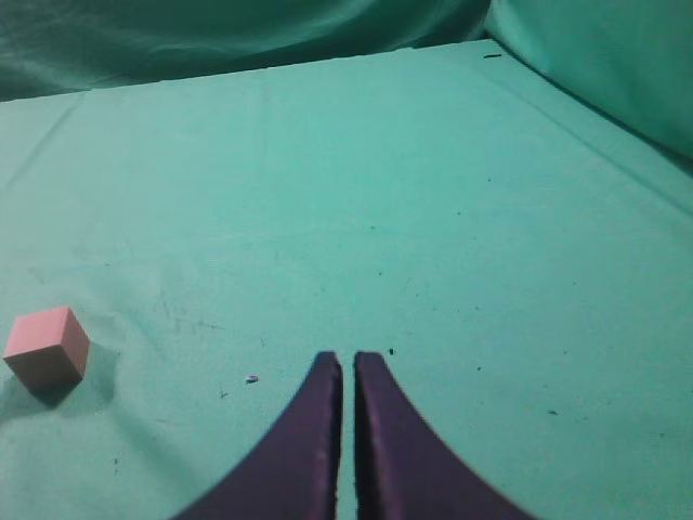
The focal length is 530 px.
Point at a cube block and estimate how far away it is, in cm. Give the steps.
Position in the image: (47, 351)
Edges: (39, 312), (52, 384)
Apparent size = √((52 - 39)² + (384 - 312)²) = 73 px
Actual size ≈ 4.2 cm
Distance = focal length × actual size / apparent size = 530 × 4.2 / 73 = 30.5 cm
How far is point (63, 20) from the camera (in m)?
0.608
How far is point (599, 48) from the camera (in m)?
0.456
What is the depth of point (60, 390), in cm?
30.3
